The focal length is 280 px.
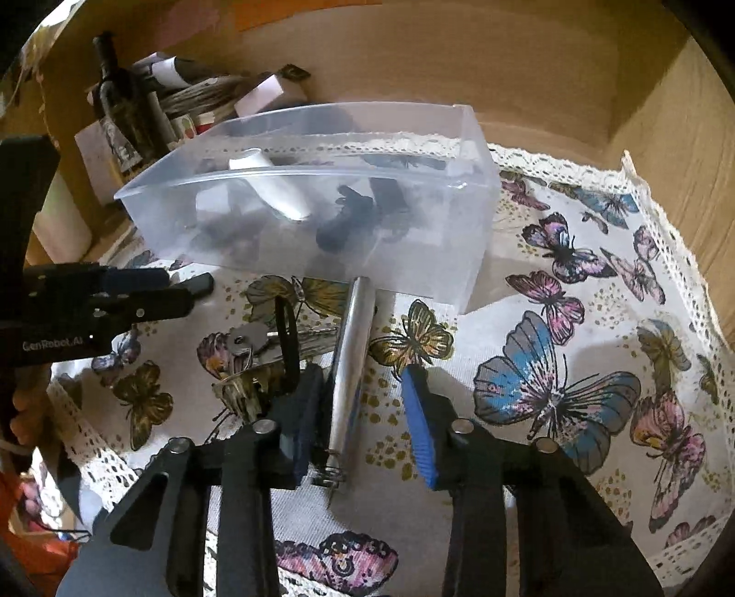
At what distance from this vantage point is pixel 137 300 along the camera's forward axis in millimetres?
115

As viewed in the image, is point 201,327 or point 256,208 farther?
point 201,327

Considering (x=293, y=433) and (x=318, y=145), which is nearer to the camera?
(x=293, y=433)

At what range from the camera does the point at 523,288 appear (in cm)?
15.3

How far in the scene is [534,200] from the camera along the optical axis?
0.695 feet

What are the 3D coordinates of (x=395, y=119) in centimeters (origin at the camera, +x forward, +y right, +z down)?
(21.6, 3.2, -16.8)

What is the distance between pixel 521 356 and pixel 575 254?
11.1cm

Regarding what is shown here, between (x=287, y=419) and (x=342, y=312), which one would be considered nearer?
(x=287, y=419)

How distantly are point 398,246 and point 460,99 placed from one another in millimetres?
302

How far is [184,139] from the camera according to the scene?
278 millimetres

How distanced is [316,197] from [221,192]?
0.181 ft

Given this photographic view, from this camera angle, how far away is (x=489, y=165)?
0.099 metres

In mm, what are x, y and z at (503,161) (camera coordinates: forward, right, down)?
(257, 159, -159)

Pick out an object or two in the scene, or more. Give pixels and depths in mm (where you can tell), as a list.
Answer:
- bin [322, 220]: 129 mm
- wooden side wall [680, 137]
- dark wine bottle [122, 105]
- butterfly cloth [574, 368]: 115 mm

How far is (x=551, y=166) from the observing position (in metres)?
0.238

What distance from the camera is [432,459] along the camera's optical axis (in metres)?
0.062

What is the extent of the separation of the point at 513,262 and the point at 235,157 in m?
0.267

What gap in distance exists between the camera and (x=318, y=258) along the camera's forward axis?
0.502 ft
